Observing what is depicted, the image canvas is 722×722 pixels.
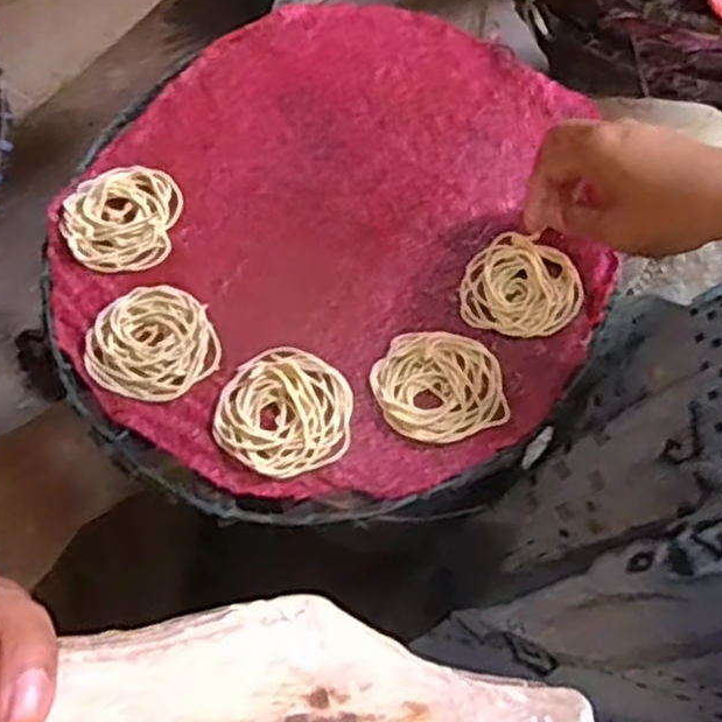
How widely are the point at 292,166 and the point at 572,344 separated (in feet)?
0.71

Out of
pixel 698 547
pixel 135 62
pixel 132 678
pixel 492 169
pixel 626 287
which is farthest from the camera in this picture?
pixel 135 62

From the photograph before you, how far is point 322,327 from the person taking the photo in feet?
1.69

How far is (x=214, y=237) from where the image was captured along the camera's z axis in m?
0.55

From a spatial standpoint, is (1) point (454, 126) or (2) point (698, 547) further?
(1) point (454, 126)

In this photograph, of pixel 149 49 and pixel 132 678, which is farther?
pixel 149 49

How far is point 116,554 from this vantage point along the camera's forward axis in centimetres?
74.9

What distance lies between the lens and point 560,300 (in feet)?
1.65

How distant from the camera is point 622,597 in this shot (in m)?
0.48

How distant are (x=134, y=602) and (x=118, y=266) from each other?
12.59 inches

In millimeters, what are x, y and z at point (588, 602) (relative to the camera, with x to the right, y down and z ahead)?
(130, 133, 496)

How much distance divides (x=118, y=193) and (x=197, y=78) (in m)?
0.11

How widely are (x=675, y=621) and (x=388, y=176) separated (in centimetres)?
31.1

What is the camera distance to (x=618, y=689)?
1.720ft

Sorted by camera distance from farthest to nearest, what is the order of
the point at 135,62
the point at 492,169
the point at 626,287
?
the point at 135,62 > the point at 626,287 > the point at 492,169

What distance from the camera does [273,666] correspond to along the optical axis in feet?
0.85

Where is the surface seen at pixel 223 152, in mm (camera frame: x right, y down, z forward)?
(-91, -141, 572)

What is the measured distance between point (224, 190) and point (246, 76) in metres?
0.09

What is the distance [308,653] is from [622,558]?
25.0cm

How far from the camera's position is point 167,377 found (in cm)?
50.5

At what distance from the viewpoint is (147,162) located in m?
0.57

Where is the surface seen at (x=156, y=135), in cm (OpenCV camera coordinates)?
(-13.6, -15.4, 58.1)

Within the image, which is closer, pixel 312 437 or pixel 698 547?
pixel 698 547
